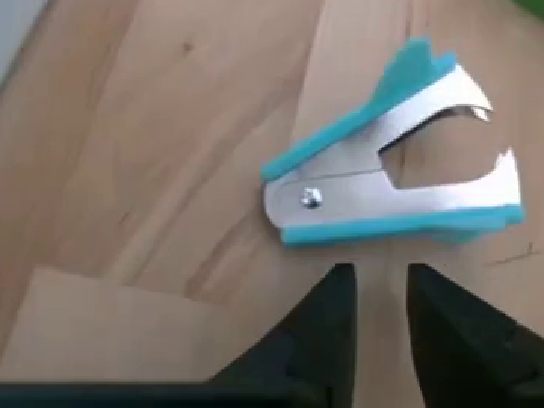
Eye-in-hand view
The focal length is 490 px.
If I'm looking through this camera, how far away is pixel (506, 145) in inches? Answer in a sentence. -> Its depth is about 5.0 inches.
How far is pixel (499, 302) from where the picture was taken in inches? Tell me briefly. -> Estimated at 4.5 inches.
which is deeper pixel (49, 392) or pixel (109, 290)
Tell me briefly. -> Probably pixel (109, 290).
